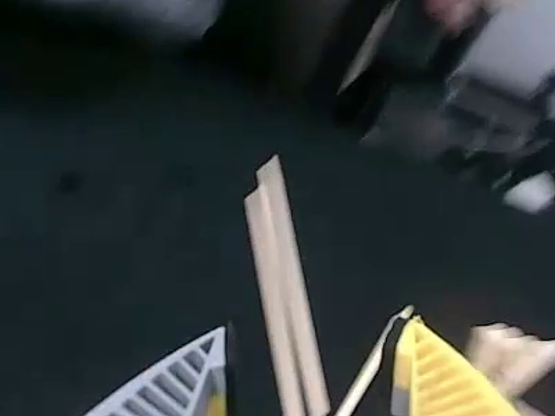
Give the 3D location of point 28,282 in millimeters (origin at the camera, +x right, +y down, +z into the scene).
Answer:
(-141, 42, 355)

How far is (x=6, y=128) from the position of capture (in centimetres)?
41.2

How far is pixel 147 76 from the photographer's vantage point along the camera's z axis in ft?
1.561

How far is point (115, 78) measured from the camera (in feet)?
1.526

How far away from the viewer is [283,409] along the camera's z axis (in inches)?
14.12

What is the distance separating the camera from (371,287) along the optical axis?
16.88 inches

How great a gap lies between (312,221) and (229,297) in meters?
0.091

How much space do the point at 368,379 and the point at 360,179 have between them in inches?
6.29

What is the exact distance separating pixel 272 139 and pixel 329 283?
125mm

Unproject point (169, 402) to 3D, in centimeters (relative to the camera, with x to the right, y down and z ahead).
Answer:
(-1.7, 3.1, 10.0)

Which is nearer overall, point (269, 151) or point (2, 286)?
point (2, 286)

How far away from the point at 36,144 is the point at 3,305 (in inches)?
4.61

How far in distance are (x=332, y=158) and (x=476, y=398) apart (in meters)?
0.392

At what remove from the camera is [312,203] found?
45.6 cm

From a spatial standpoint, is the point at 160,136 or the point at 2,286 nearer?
the point at 2,286

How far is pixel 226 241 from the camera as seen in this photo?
413 mm

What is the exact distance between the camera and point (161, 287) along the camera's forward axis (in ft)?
1.244

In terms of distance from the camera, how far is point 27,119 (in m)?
0.421

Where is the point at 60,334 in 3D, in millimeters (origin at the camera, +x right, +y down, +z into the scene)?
(-119, 69, 343)

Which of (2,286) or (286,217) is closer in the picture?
(2,286)

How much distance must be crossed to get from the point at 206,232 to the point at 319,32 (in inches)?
14.54
